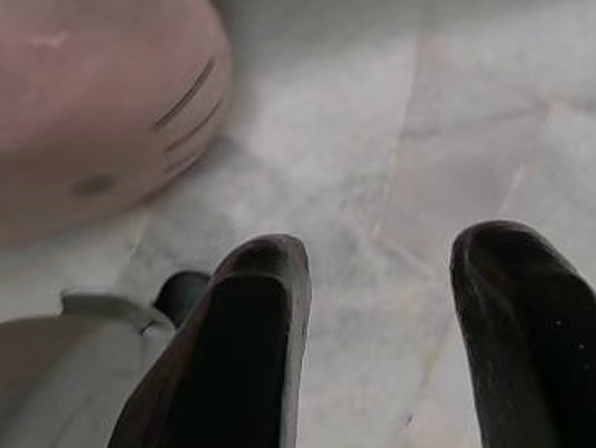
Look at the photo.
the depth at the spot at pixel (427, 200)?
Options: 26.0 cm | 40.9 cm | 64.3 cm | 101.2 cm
64.3 cm
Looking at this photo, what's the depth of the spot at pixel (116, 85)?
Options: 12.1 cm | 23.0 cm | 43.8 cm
43.8 cm
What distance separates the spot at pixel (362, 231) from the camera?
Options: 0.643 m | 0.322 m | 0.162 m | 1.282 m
0.643 m
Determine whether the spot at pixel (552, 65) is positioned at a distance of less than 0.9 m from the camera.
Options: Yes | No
Yes
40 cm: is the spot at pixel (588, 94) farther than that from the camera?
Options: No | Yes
Yes
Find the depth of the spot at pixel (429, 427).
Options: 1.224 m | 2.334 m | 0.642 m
0.642 m
